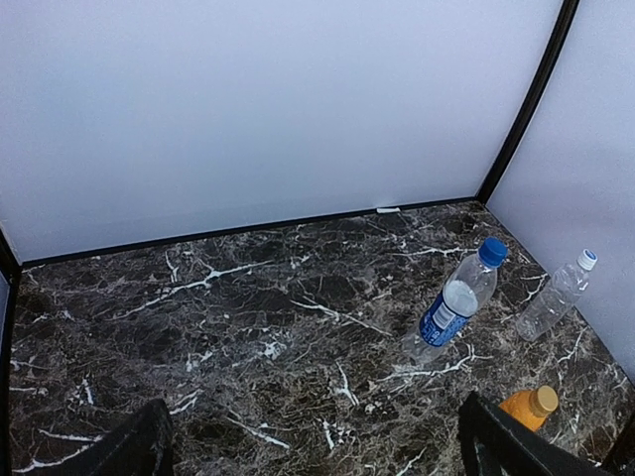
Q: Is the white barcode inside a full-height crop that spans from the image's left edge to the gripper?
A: no
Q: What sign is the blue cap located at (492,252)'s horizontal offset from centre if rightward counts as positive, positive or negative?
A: positive
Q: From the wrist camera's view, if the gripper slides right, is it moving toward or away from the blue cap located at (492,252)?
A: toward
